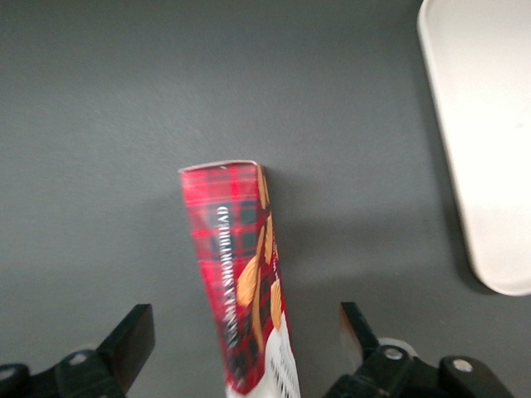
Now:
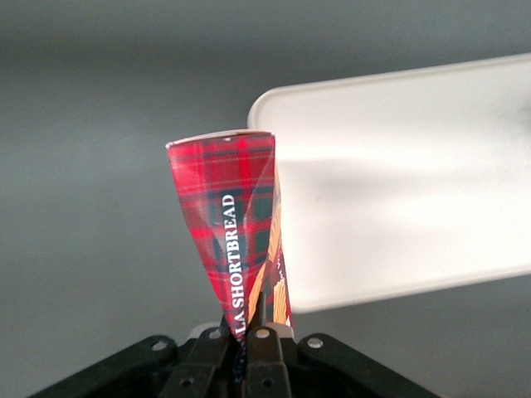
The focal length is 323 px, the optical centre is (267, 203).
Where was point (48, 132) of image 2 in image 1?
[154, 66]
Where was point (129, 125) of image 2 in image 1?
[258, 46]
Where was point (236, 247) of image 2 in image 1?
moved
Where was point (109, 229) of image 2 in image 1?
hidden
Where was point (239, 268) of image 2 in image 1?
moved
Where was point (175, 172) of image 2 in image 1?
moved
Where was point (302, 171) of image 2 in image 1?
[497, 85]
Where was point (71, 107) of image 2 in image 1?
[183, 30]
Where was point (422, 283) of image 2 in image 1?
out of view
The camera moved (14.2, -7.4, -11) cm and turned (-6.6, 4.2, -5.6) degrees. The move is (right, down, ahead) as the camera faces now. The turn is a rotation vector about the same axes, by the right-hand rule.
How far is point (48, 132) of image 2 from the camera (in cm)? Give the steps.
Same point in image 1: (154, 66)
Lens distortion: small
With the camera's turn undone = (154, 66) rotated by (6.6, -4.2, 5.6) degrees = (136, 2)
Parallax in y = 2 − 132 = -130 px
Pixels from centre = 2 − 203 = -201 px
Depth = (focal length × move down − pixels from centre × move ahead) / parallax = (323 × (-7.4) − (-201) × (-11)) / (-130) = (-2390.2 − 2211) / (-130) = -4601.2 / (-130) = 35.4 cm
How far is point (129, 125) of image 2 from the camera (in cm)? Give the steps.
Same point in image 1: (258, 46)
Lens distortion: small
With the camera's turn undone = (258, 46) rotated by (6.6, -4.2, 5.6) degrees = (251, -5)
Parallax in y = -5 − 125 = -130 px
Pixels from centre = -5 − 203 = -208 px
Depth = (focal length × move down − pixels from centre × move ahead) / parallax = (323 × (-7.4) − (-208) × (-11)) / (-130) = (-2390.2 − 2288) / (-130) = -4678.2 / (-130) = 36.0 cm
